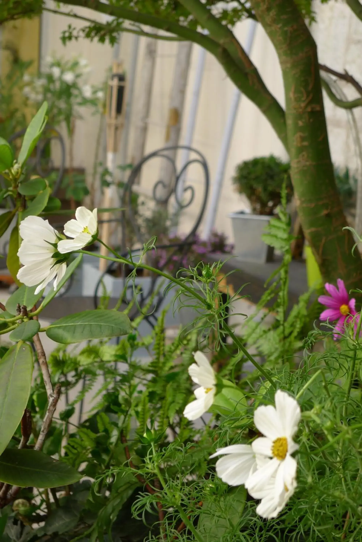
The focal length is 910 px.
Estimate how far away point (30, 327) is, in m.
1.511
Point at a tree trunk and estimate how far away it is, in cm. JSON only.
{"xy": [174, 117], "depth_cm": 367.9}
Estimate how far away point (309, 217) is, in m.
1.696
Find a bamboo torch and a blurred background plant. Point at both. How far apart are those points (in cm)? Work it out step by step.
Bamboo torch: at (112, 142), depth ≈ 360.0 cm
Blurred background plant: at (66, 111), depth ≈ 413.6 cm
Offset in the image plane ≈ 33.2 cm
Depth offset = 413.6 - 360.0 = 53.6 cm
Distance = √(offset in the image plane² + depth offset²) = √(33.2² + 53.6²) = 63.0 cm
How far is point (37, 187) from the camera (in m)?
1.621
